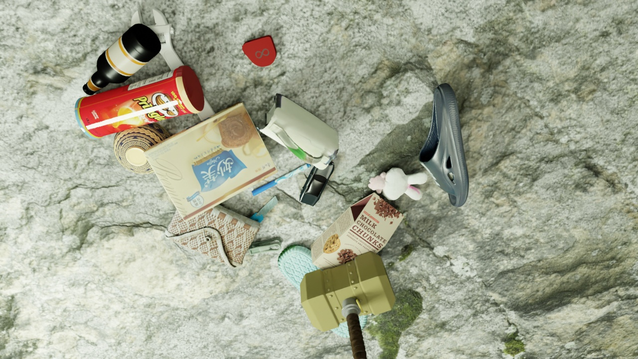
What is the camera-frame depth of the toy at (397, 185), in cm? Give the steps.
Opposite edges: (368, 184), (422, 194)
Actual span across the view ≈ 12.0 cm
Apparent span = √((422 - 368)² + (194 - 184)²) = 55 px
Focal length ≈ 460 px
Distance = focal length × actual span / apparent span = 460 × 12.0 / 55 = 100.4 cm
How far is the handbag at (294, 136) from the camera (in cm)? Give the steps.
Opposite edges: (268, 111), (335, 156)
Actual span across the view ≈ 15.1 cm
Apparent span = √((335 - 268)² + (156 - 111)²) = 81 px
Distance = focal length × actual span / apparent span = 460 × 15.1 / 81 = 85.8 cm
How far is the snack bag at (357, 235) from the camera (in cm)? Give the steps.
Opposite edges: (319, 268), (388, 203)
Actual span across the view ≈ 21.2 cm
Apparent span = √((388 - 319)² + (268 - 203)²) = 95 px
Distance = focal length × actual span / apparent span = 460 × 21.2 / 95 = 102.7 cm
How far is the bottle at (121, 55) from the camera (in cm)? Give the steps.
Opposite edges: (86, 94), (153, 31)
Actual span across the view ≈ 16.6 cm
Apparent span = √((153 - 86)² + (94 - 31)²) = 92 px
Distance = focal length × actual span / apparent span = 460 × 16.6 / 92 = 83.0 cm
